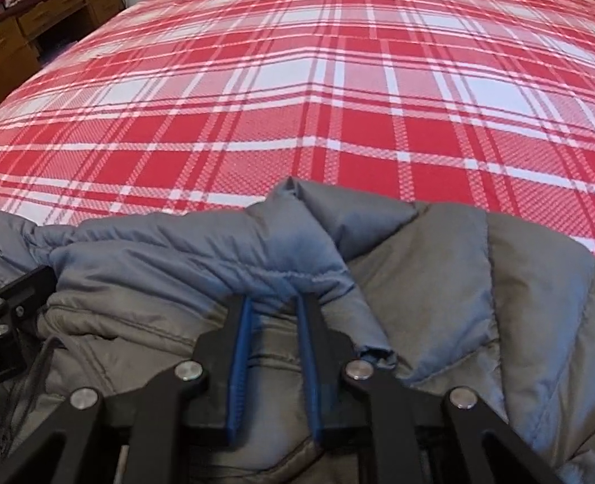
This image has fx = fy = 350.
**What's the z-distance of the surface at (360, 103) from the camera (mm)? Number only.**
199

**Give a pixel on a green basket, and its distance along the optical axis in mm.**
No green basket in view.

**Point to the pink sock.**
Not in frame.

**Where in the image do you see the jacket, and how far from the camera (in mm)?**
(531, 314), 86 millimetres

